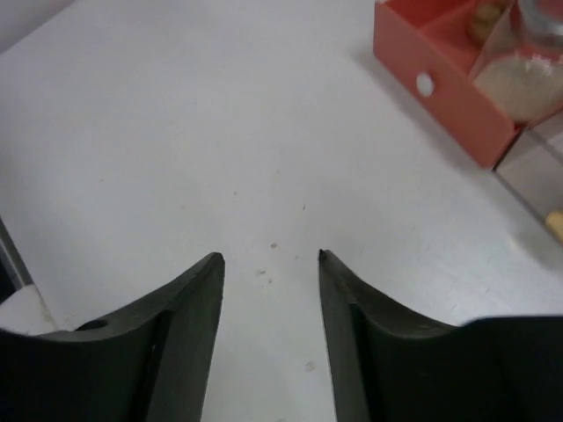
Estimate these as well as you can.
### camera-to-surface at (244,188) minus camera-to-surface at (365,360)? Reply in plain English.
By about 28.2 cm.

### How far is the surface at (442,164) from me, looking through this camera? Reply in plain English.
Roughly 32.1 cm.

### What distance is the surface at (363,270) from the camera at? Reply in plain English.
I'd say 29.6 cm.

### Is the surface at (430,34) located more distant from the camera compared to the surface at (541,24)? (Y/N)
Y.

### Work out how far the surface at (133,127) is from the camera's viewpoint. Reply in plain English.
Somewhere near 40.7 cm.

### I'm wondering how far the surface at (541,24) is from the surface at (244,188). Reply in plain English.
Straight line: 26.6 cm.

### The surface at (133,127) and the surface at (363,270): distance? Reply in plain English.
Around 30.7 cm.

